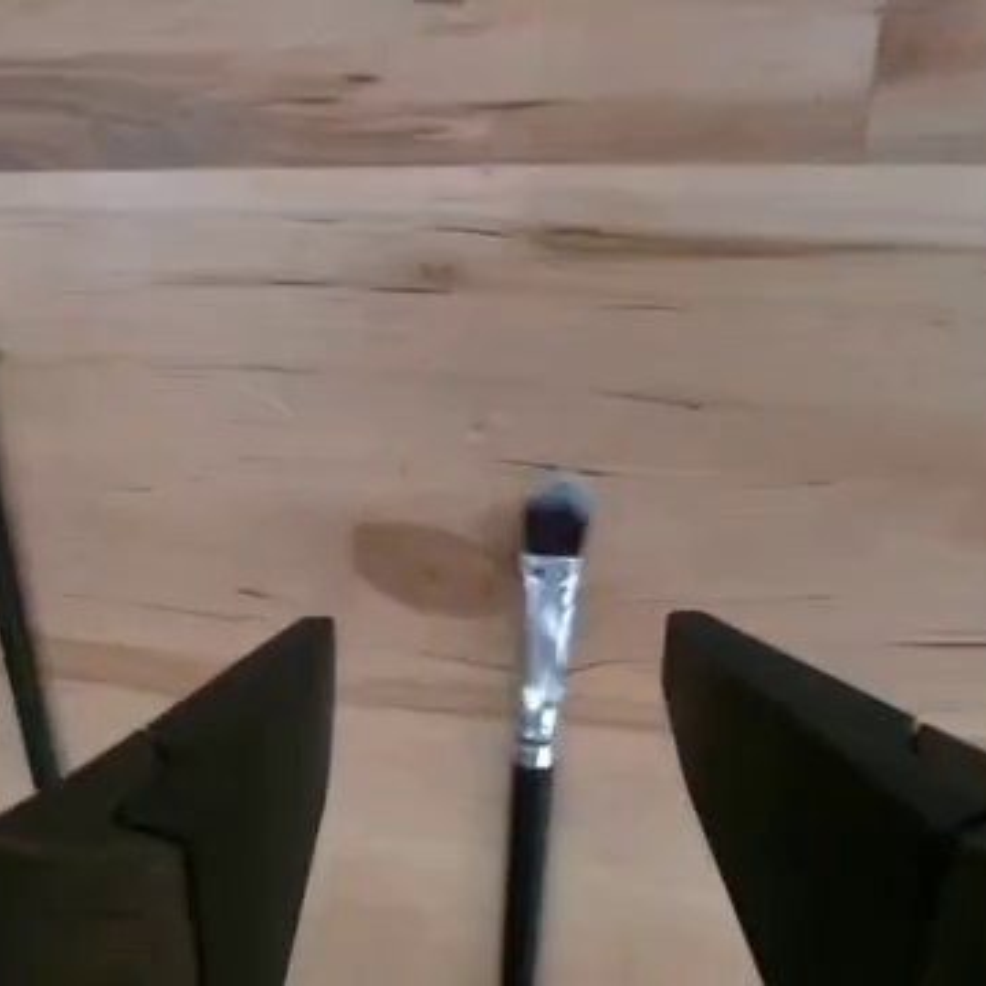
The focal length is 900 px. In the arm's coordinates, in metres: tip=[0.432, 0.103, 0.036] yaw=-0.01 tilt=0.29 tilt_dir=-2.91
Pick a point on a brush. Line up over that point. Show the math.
Brush: pixel (557, 510)
Spot straight below the gripper: (566, 512)
Gap right in the image ≈ -0.001 m
Gap up in the image ≈ 0.000 m
Image right, in the arm's axes = (cos(yaw), sin(yaw)) = (cos(-0.01), sin(-0.01)) = (1.000, -0.010)
Image up, in the arm's axes = (-sin(yaw), cos(yaw)) = (0.010, 1.000)
Move = gap right * image right + gap up * image up = -0.001 * (1.000, -0.010) + 0.000 * (0.010, 1.000) = (-0.001, 0.000) m
Goal = tip + move = (0.432, 0.103) + (-0.001, 0.000) = (0.431, 0.103) m
Length of the move = sqrt((-0.001)^2 + 0.000^2) = 0.001 m
Lined up already (within 0.02 m)? 0.001 < 0.02, so yes
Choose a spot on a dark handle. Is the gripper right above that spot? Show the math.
Dark handle: pixel (532, 781)
Spot straight below the gripper: (566, 512)
Gap right in the image ≈ -0.001 m
Gap up in the image ≈ -0.054 m
Image right, in the arm's axes = (cos(yaw), sin(yaw)) = (cos(-0.01), sin(-0.01)) = (1.000, -0.010)
Image up, in the arm's axes = (-sin(yaw), cos(yaw)) = (0.010, 1.000)
Move = gap right * image right + gap up * image up = -0.001 * (1.000, -0.010) + (-0.054) * (0.010, 1.000) = (-0.002, -0.054) m
Goal = tip + move = (0.432, 0.103) + (-0.002, -0.054) = (0.430, 0.049) m
Length of the move = sqrt((-0.002)^2 + (-0.054)^2) = 0.054 m
Lined up (within 0.02 m)? 0.054 >= 0.02, so no
